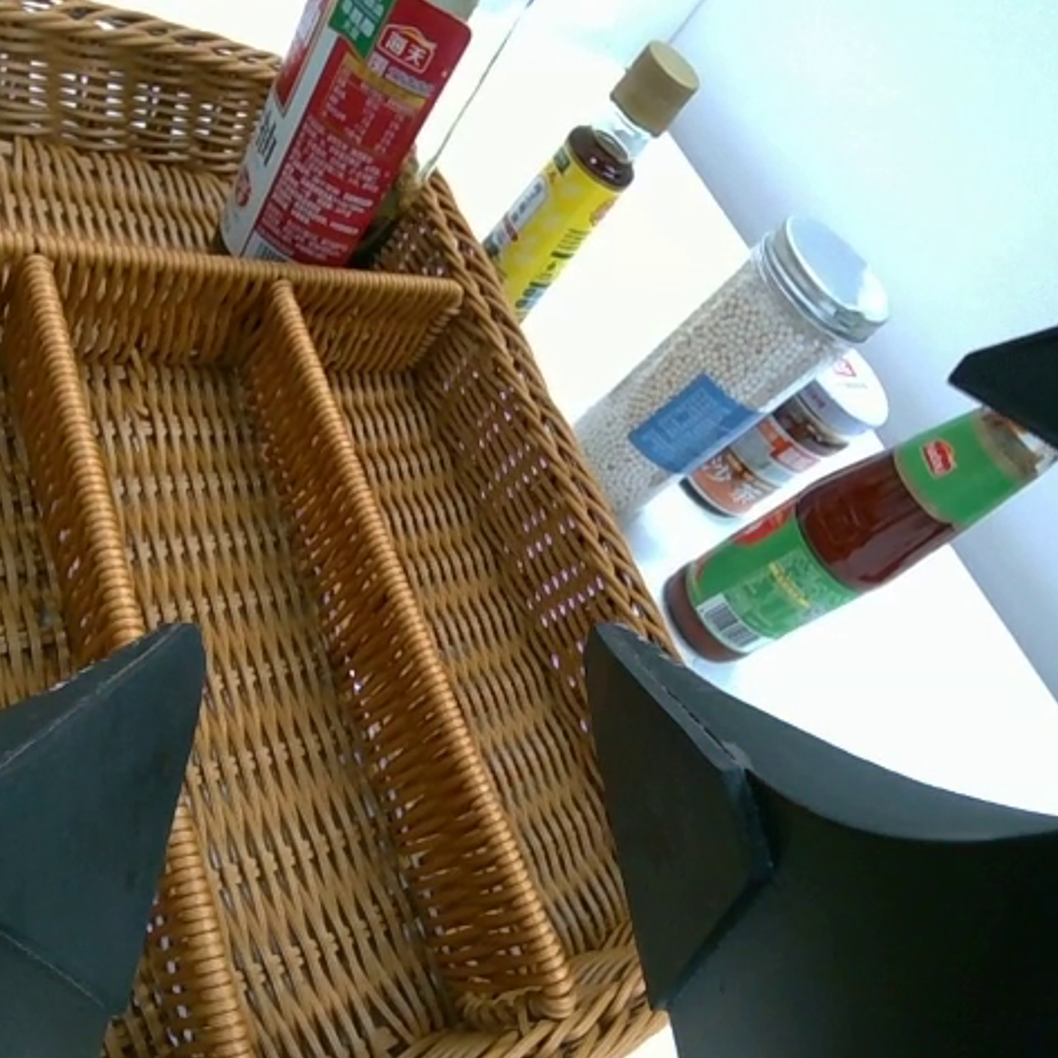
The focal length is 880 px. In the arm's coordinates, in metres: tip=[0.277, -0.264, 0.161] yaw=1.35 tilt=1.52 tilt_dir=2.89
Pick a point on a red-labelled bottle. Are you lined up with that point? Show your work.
Red-labelled bottle: pixel (335, 119)
Where the gripper would land if lowered straight down: (158, 854)
Error right in the picture ≈ -0.010 m (measured in the arm's xy plane; from this camera angle, the point appears right of the landing spot)
Error up in the picture ≈ 0.207 m
Picture right, in the arm's axes = (cos(yaw), sin(yaw)) = (cos(1.35), sin(1.35)) = (0.219, 0.976)
Picture up, in the arm's axes = (-sin(yaw), cos(yaw)) = (-0.976, 0.219)
Move = error right · picture right + error up · picture up = -0.010 · (0.219, 0.976) + 0.207 · (-0.976, 0.219) = (-0.204, 0.036) m
Goal = tip + move = (0.277, -0.264) + (-0.204, 0.036) = (0.073, -0.228) m
Distance to move = √((-0.204)² + 0.036²) = 0.207 m
Lined up (within 0.02 m)? 0.207 ≥ 0.02, so no
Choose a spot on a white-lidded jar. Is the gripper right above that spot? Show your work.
White-lidded jar: pixel (799, 433)
Where the gripper would land if lowered straight down: (158, 854)
Error right in the picture ≈ 0.267 m
Error up in the picture ≈ 0.228 m
Picture right, in the arm's axes = (cos(yaw), sin(yaw)) = (cos(1.35), sin(1.35)) = (0.219, 0.976)
Picture up, in the arm's axes = (-sin(yaw), cos(yaw)) = (-0.976, 0.219)
Move = error right · picture right + error up · picture up = 0.267 · (0.219, 0.976) + 0.228 · (-0.976, 0.219) = (-0.164, 0.311) m
Goal = tip + move = (0.277, -0.264) + (-0.164, 0.311) = (0.113, 0.047) m
Distance to move = √((-0.164)² + 0.311²) = 0.352 m
Lined up (within 0.02 m)? 0.352 ≥ 0.02, so no
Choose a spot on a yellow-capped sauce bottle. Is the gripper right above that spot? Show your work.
Yellow-capped sauce bottle: pixel (561, 216)
Where the gripper would land if lowered straight down: (158, 854)
Error right in the picture ≈ 0.116 m
Error up in the picture ≈ 0.286 m
Picture right, in the arm's axes = (cos(yaw), sin(yaw)) = (cos(1.35), sin(1.35)) = (0.219, 0.976)
Picture up, in the arm's axes = (-sin(yaw), cos(yaw)) = (-0.976, 0.219)
Move = error right · picture right + error up · picture up = 0.116 · (0.219, 0.976) + 0.286 · (-0.976, 0.219) = (-0.254, 0.176) m
Goal = tip + move = (0.277, -0.264) + (-0.254, 0.176) = (0.023, -0.088) m
Distance to move = √((-0.254)² + 0.176²) = 0.309 m
Lined up (within 0.02 m)? 0.309 ≥ 0.02, so no
